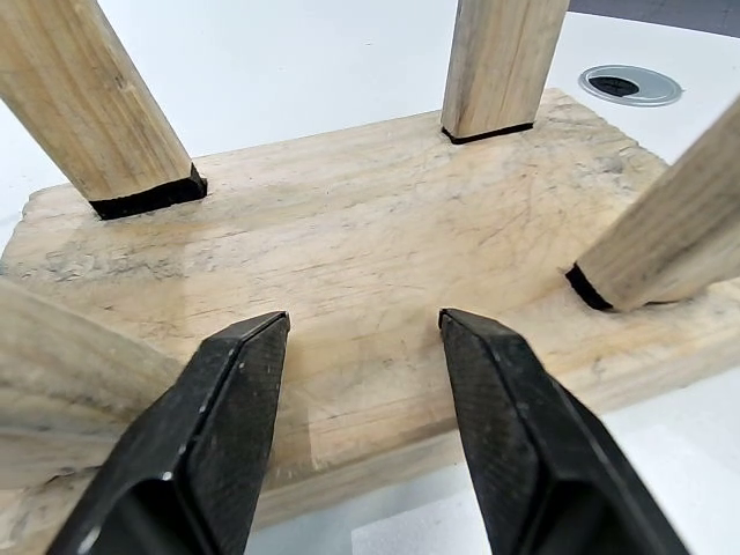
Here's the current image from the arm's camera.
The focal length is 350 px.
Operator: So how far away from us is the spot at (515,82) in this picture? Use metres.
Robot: 0.160 m
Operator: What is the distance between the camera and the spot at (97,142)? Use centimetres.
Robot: 13.3 cm
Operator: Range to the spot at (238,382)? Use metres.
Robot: 0.066 m
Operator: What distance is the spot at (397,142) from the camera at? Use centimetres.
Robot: 17.8 cm
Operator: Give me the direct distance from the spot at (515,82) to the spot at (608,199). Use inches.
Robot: 2.7 in
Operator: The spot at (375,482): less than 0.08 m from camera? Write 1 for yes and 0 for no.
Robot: 0
